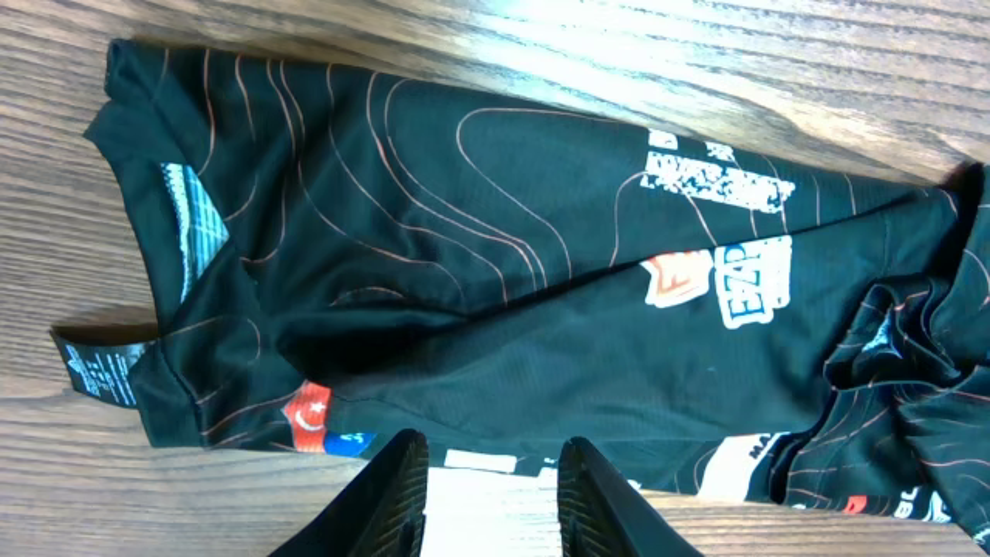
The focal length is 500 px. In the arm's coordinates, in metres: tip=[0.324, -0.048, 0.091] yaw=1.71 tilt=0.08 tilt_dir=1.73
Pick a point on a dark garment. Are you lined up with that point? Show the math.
Dark garment: at (404, 231)
Where the gripper would land: (473, 265)
Error right in the picture ≈ -0.022 m
Error up in the picture ≈ 0.015 m
Picture right, in the arm's axes = (cos(yaw), sin(yaw)) = (cos(1.71), sin(1.71)) = (-0.139, 0.990)
Picture up, in the arm's axes = (-sin(yaw), cos(yaw)) = (-0.990, -0.139)
Move = error right * picture right + error up * picture up = -0.022 * (-0.139, 0.990) + 0.015 * (-0.990, -0.139) = (-0.012, -0.024) m
Goal = tip + move = (0.324, -0.048) + (-0.012, -0.024) = (0.312, -0.072) m
Length of the move = sqrt((-0.012)^2 + (-0.024)^2) = 0.027 m
Lined up (within 0.02 m)? 0.027 >= 0.02, so no
